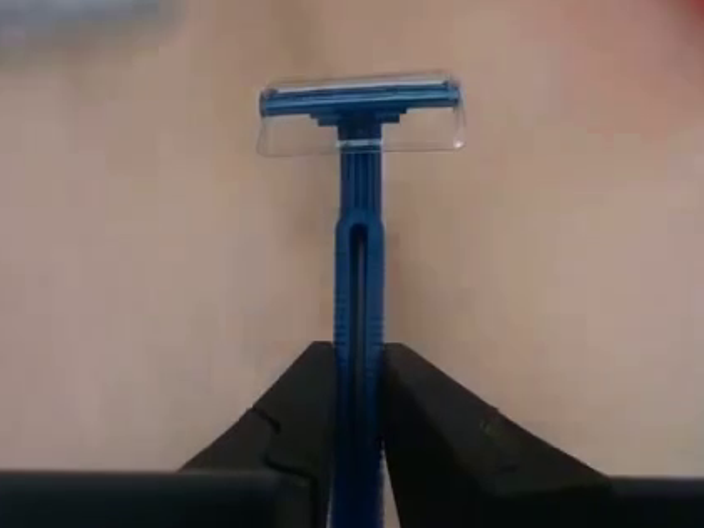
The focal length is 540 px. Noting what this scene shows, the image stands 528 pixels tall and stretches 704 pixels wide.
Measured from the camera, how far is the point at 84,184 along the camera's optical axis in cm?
15.6

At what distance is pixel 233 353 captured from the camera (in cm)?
14.8

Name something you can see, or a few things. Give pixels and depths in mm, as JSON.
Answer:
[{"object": "blue razor", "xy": [362, 218], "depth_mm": 104}]

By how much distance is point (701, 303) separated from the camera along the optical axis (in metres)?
0.167

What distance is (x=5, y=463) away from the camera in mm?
135

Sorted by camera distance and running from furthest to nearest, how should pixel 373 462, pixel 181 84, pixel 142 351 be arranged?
pixel 181 84 > pixel 142 351 > pixel 373 462

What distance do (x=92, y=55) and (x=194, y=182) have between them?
0.180 feet

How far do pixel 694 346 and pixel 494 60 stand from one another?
0.346 feet

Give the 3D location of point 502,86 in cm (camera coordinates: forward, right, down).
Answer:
(17.8, 4.8, -5.7)

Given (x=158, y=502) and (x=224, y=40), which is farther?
(x=224, y=40)

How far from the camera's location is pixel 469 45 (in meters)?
0.180

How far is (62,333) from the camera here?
0.145 m

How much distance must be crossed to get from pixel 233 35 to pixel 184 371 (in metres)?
0.106

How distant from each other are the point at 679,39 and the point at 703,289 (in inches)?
3.16

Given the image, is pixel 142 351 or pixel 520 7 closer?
pixel 142 351

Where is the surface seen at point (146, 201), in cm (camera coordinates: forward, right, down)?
(15.6, -6.0, -1.8)

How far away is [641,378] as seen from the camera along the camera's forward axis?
0.521 feet

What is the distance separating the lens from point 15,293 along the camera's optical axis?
0.146 m
